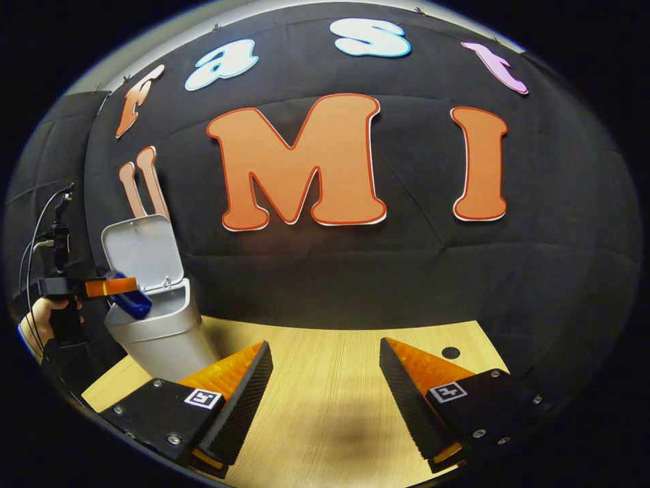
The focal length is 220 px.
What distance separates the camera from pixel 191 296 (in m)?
0.440

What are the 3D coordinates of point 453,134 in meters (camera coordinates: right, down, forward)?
(0.317, -0.307, 0.402)

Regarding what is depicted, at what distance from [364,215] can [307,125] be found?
0.273m

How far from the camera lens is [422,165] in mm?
447

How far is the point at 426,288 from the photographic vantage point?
57.7 cm

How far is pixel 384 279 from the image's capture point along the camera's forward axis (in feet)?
1.883

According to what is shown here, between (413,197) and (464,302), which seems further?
(464,302)

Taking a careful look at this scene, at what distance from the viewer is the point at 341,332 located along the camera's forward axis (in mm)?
672

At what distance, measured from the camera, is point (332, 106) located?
399 mm

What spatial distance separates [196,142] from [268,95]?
235 mm

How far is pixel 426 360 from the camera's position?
4.08 inches

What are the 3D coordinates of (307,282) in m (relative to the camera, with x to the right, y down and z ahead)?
(-0.050, 0.120, 0.597)

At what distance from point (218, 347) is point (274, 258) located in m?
0.405

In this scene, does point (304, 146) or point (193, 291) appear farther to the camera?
point (193, 291)

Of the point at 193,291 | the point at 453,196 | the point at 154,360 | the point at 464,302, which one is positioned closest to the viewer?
the point at 154,360

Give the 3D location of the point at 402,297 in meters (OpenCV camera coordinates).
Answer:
(0.229, 0.177, 0.596)

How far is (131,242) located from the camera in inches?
15.93

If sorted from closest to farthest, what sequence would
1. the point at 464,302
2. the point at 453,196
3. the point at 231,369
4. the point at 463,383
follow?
the point at 463,383 → the point at 231,369 → the point at 453,196 → the point at 464,302

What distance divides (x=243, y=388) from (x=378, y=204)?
477mm

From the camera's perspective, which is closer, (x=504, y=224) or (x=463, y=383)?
(x=463, y=383)

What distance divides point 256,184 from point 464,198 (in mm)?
521

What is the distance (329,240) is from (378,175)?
213 millimetres

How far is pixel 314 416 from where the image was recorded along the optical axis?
0.348m
